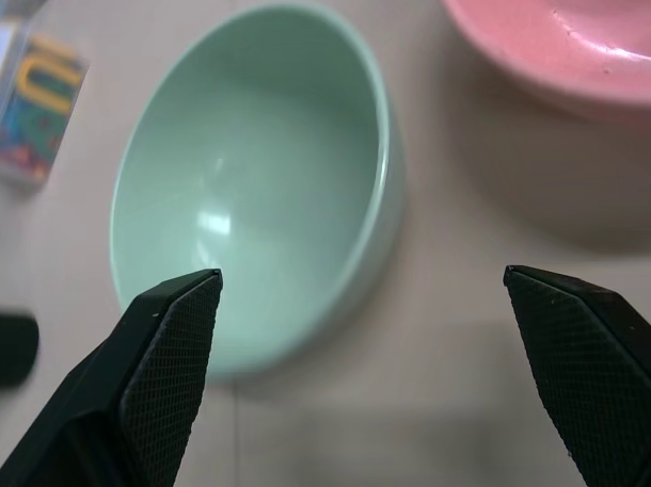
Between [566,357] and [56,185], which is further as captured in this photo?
[56,185]

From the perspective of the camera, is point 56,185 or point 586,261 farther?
point 56,185

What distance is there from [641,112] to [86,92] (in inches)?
16.30

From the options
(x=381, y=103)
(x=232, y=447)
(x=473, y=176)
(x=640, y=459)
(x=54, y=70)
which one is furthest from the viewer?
(x=54, y=70)

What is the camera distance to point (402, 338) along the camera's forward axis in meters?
0.154

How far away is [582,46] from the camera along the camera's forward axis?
140mm

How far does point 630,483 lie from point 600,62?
0.128m

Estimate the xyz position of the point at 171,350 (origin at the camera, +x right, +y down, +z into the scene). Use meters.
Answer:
(-0.026, 0.018, 0.071)

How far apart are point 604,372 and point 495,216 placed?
85 mm

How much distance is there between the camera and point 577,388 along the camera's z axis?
0.074 meters

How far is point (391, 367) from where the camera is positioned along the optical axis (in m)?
0.154

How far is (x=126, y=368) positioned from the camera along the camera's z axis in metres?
0.061

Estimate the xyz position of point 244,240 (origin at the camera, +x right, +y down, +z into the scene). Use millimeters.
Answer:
(-39, -1, 205)

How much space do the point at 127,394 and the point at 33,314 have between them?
1.213 feet

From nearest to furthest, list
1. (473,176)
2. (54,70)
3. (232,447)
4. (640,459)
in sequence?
(640,459)
(473,176)
(232,447)
(54,70)

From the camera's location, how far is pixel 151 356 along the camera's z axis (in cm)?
6.4

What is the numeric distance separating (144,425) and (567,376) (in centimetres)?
7.3

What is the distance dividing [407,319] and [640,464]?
0.315ft

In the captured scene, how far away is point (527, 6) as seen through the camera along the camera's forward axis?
0.148 meters

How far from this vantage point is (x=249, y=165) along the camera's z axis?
0.698 ft

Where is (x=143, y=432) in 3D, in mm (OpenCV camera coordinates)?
(-27, 28, 61)

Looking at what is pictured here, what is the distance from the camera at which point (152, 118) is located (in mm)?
196

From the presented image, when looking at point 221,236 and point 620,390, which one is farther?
point 221,236
